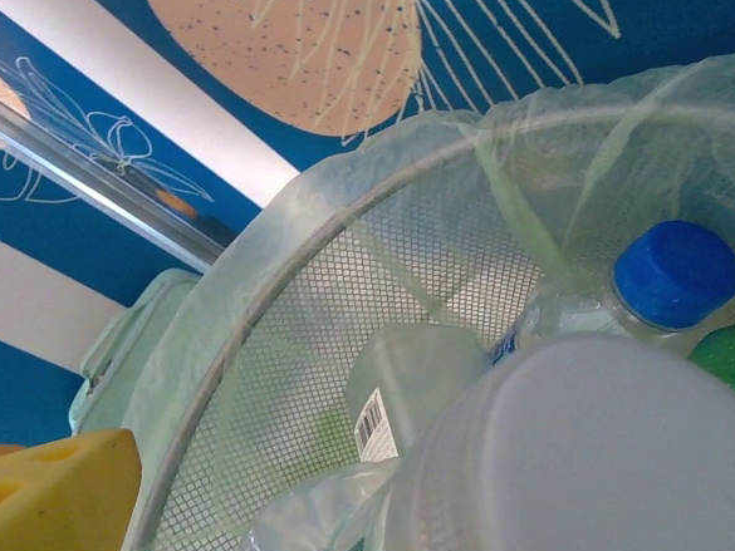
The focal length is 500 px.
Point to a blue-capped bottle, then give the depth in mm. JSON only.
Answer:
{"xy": [676, 279], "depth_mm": 151}

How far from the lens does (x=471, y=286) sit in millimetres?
248

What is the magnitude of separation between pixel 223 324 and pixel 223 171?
25.7cm

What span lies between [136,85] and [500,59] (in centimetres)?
29.7

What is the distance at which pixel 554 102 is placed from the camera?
0.538ft

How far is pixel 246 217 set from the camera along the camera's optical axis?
1.818ft

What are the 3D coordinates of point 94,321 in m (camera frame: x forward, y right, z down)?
(0.666, -0.376, 0.064)

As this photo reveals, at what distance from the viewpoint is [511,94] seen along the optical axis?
0.218 m

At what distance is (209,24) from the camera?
0.268 metres

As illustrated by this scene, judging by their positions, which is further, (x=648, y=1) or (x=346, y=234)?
(x=346, y=234)

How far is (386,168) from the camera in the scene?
0.713 feet

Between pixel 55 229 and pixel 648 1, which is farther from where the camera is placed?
pixel 55 229

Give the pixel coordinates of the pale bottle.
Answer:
[582, 467]

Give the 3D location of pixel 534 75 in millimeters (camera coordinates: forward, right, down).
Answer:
(204, 69, -82)

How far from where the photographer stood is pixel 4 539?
5.9 cm

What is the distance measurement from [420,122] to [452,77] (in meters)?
0.031

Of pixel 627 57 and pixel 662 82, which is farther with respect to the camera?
pixel 627 57

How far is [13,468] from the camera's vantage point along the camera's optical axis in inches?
2.83

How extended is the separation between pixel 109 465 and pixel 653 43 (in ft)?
0.657
